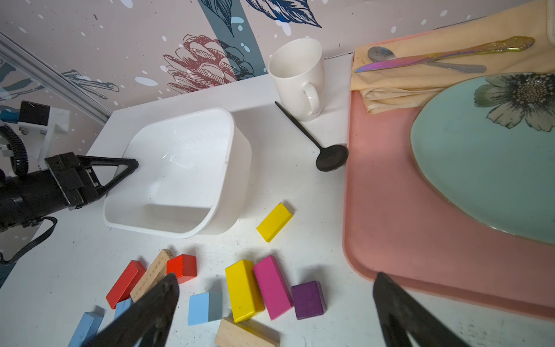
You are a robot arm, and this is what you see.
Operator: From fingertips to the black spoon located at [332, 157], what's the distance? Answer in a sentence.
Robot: The straight-line distance between the gripper tips and the black spoon located at [332, 157] is 21.5 centimetres.
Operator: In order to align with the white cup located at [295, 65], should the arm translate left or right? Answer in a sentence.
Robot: The lateral correction needed for the white cup located at [295, 65] is to the right.
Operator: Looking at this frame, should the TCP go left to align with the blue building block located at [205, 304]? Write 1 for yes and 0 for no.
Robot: 1
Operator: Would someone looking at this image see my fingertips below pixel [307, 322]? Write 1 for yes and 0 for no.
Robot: 0.
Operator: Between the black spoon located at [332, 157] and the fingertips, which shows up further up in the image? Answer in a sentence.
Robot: In the image, the black spoon located at [332, 157] appears further up.
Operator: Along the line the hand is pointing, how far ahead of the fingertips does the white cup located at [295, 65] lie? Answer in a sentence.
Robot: Only counting the approach direction, the white cup located at [295, 65] is forward of the fingertip plane by 30.1 centimetres.
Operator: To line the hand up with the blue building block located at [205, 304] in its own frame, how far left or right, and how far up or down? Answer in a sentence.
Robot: To line the gripper up with the blue building block located at [205, 304] in its own frame, it should move 8.9 centimetres to the left and 15.9 centimetres down.
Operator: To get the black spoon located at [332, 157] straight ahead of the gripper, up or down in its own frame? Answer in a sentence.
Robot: In the gripper's own frame, pointing straight at the black spoon located at [332, 157] requires the gripper to move down.
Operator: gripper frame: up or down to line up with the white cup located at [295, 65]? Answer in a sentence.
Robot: In the gripper frame, the vertical direction toward the white cup located at [295, 65] is up.
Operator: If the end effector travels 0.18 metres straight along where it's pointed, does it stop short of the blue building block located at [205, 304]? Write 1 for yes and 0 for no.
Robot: 0
